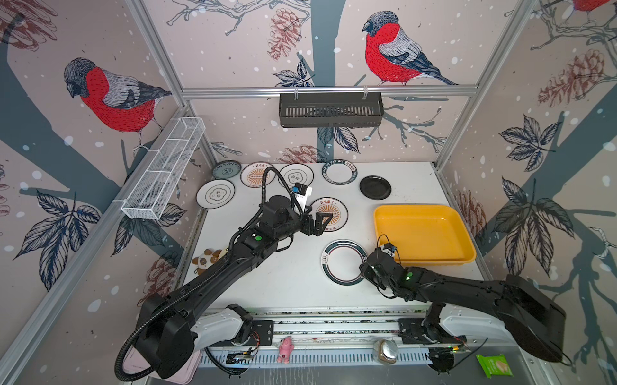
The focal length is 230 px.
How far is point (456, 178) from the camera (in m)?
1.119
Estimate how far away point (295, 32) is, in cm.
81.5
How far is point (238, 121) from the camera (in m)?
1.076
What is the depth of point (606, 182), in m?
0.528
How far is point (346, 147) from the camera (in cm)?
119.8
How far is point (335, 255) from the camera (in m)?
0.907
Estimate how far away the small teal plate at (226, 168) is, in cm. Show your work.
Real span ≈ 14.6 cm
Edge pixels: (212, 174), (239, 163)
Span in pixels = √((239 - 212)² + (174 - 163)²) = 29 px
Depth = focal length · real span / span in pixels = 230 · 14.6 / 29 = 115.8 cm
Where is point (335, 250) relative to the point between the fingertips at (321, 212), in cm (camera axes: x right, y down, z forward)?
6.0, 16.9, 15.8
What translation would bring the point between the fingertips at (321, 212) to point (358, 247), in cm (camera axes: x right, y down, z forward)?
14.6, 15.4, 14.9
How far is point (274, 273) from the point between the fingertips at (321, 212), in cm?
32.2
